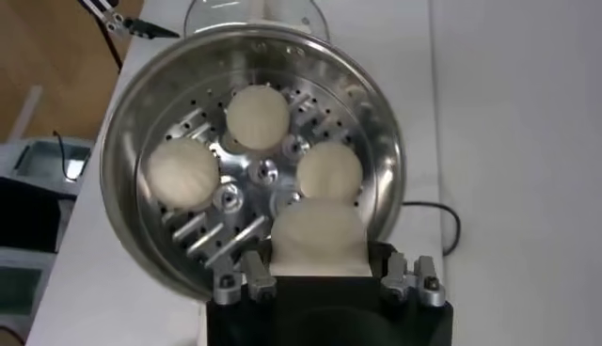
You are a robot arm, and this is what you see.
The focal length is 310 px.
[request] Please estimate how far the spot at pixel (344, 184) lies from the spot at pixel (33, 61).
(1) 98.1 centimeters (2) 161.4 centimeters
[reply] 2
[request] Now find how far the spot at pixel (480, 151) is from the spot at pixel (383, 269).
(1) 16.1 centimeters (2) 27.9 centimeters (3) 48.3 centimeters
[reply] 3
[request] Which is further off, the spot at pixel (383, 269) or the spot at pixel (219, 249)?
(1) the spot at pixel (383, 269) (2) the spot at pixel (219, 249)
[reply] 2
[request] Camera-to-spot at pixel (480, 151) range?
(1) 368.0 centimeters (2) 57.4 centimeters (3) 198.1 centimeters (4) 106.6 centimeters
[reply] 2
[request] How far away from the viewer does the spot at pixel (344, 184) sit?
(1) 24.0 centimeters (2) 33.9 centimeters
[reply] 2
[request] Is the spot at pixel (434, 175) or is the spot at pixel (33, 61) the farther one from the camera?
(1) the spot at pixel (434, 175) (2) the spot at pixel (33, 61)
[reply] 2
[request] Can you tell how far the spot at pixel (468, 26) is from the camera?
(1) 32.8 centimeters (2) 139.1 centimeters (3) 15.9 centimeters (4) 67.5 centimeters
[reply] 4
